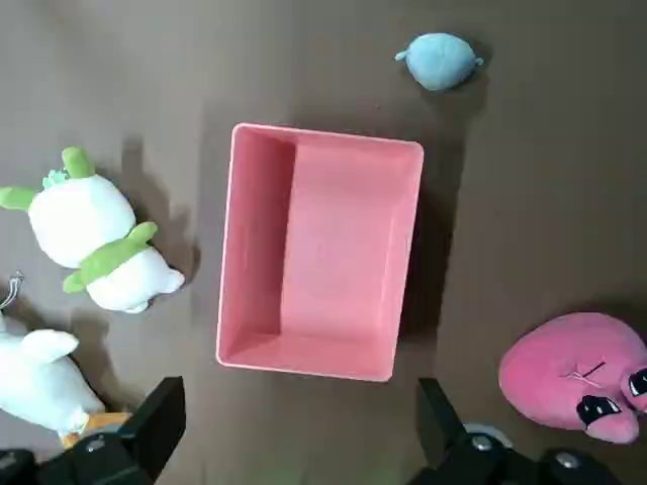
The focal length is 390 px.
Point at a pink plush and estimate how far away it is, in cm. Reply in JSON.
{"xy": [573, 374], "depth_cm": 49.7}
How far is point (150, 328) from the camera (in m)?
0.631
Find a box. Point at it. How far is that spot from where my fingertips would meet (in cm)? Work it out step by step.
Where the fingertips would meet: pixel (303, 381), depth ≈ 15.6 cm
Box: pixel (319, 219), depth ≈ 59.9 cm
Forward = object depth - fingertip depth = 59.9 - 15.6 = 44.3 cm
Right of the fingertips ≈ 0.1 cm
Down from the fingertips ≈ -9.2 cm
Straight-line distance = √(forward² + right² + down²) = √(44.3² + 0.1² + (-9.2)²) = 45.2 cm
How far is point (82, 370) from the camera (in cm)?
64.5
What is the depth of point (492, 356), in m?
0.625
